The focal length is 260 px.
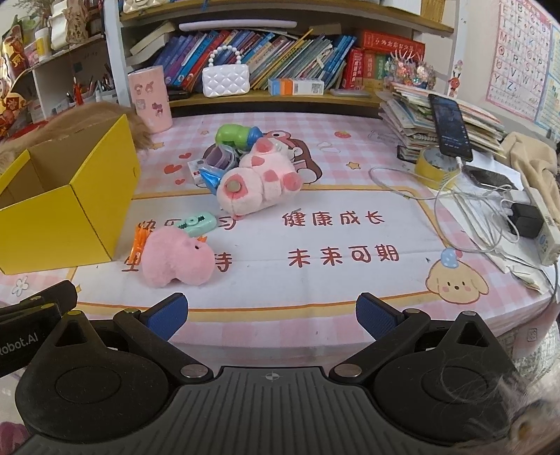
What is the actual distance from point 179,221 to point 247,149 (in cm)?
15.7

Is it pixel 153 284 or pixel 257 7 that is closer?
pixel 153 284

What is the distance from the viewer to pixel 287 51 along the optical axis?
58.1cm

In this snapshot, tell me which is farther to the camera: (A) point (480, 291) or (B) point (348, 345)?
(A) point (480, 291)

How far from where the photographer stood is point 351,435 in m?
0.036

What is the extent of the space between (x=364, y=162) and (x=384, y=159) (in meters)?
0.053

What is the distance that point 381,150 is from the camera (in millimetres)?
485

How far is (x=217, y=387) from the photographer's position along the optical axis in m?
0.050

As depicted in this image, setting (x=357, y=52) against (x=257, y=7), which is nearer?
(x=257, y=7)

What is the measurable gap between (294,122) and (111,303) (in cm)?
52.8

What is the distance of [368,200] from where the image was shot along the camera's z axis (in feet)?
1.192

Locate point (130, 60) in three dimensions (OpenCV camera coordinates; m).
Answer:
(-0.389, -0.478, 0.533)

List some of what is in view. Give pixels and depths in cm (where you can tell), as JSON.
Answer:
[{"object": "alphabet poster", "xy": [522, 67]}, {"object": "cartoon-printed tablecloth", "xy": [333, 238], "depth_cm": 30.9}]

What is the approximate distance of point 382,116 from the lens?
0.590m

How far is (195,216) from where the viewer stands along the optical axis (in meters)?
0.313

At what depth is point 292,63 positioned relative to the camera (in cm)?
61.1

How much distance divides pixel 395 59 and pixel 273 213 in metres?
0.603

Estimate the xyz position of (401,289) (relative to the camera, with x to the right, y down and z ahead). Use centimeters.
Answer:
(14.2, 6.2, 25.5)
